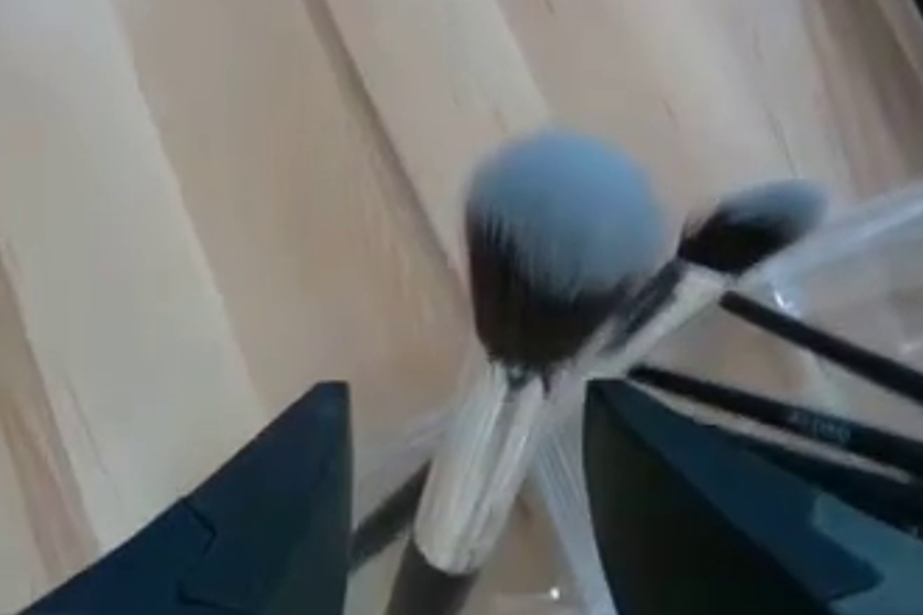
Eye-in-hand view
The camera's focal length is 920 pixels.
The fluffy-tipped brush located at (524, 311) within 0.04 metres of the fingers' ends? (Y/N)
Y

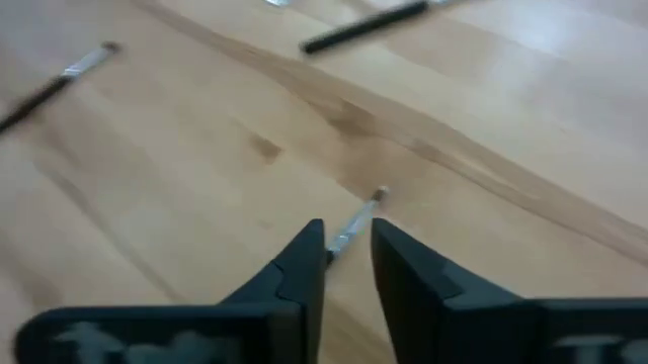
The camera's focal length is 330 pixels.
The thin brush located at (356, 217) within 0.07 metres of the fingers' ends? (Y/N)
Y

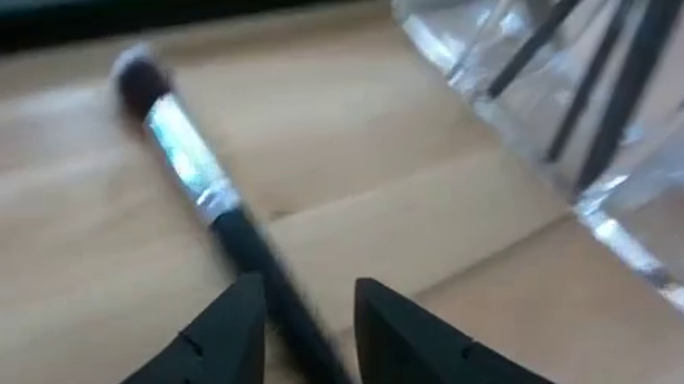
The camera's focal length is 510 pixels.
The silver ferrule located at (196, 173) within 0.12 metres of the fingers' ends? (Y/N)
Y

